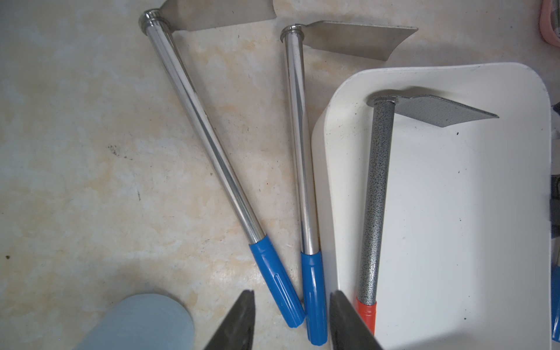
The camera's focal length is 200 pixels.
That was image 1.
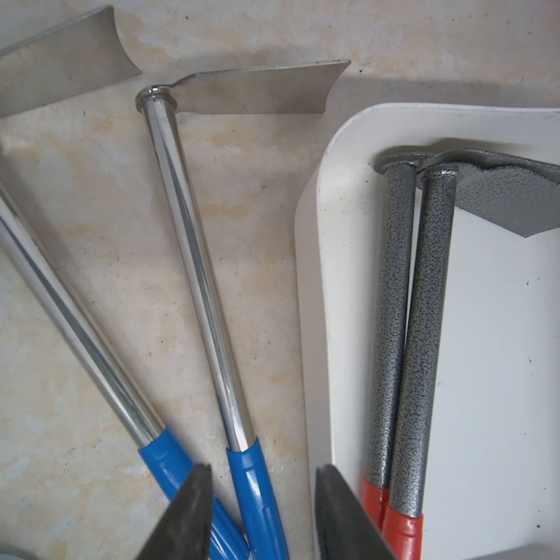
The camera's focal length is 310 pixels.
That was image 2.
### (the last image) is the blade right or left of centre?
left

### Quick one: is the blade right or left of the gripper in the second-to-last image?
left

